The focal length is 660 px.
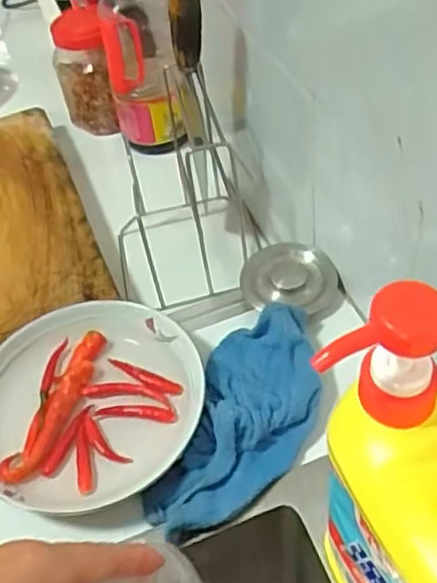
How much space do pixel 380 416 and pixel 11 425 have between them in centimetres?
31.9

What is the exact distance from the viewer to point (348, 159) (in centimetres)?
58.6

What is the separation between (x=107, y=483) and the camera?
0.47 metres

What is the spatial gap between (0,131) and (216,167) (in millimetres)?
319

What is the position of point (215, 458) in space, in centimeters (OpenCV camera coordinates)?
(-0.2, 11.8, 48.6)

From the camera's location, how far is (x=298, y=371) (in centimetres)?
50.8

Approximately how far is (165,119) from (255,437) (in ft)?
1.69

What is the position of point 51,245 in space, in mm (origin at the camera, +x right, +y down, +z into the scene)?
(-189, -53, 753)

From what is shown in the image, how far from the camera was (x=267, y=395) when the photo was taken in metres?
0.50

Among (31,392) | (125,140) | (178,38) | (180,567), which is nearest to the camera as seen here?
(180,567)

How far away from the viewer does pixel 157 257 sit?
0.84m

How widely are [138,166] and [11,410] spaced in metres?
0.48

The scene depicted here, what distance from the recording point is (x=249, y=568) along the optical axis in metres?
0.53

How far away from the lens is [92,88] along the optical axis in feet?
2.98

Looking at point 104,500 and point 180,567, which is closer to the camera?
point 180,567

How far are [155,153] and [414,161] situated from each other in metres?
0.56

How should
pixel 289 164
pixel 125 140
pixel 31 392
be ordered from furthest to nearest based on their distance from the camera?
pixel 125 140 → pixel 289 164 → pixel 31 392

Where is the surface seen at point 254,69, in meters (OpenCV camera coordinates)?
(0.037, -0.230, 0.671)

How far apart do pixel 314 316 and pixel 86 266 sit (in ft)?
0.90

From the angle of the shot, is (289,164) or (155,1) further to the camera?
(155,1)

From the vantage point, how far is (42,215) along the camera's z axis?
2.610 feet

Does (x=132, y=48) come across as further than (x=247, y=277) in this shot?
Yes

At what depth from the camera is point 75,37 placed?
84.7 cm
